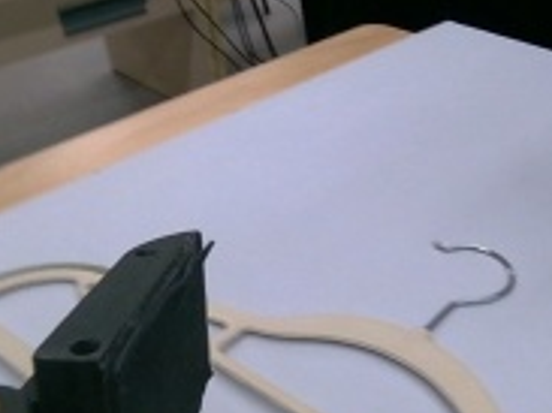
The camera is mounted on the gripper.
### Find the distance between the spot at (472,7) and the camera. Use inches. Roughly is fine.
Depth: 47 in.

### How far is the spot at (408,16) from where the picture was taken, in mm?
Looks like 1349 mm.

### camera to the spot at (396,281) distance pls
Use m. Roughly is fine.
I'd estimate 0.34 m.

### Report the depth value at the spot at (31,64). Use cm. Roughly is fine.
Estimated at 227 cm.

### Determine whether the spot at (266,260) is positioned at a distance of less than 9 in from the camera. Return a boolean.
False

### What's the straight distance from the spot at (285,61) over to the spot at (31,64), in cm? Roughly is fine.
Estimated: 184 cm.

